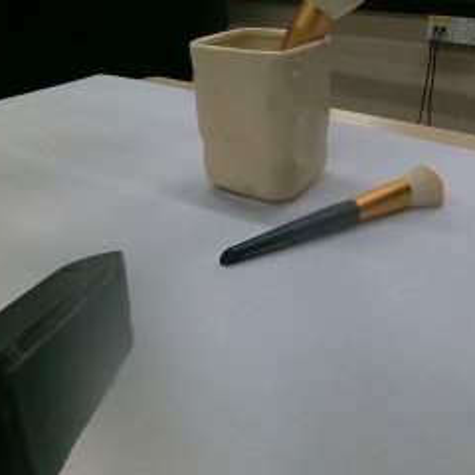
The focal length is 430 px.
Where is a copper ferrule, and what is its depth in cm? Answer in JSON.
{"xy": [380, 202], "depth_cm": 30.1}
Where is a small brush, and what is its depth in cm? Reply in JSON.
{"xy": [301, 34], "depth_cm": 29.3}
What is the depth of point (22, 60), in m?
1.057
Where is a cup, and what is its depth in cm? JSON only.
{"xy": [262, 84], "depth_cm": 27.0}
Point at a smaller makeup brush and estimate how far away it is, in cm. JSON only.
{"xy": [416, 190], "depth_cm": 31.0}
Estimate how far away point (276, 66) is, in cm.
26.4
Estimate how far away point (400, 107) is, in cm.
154.0
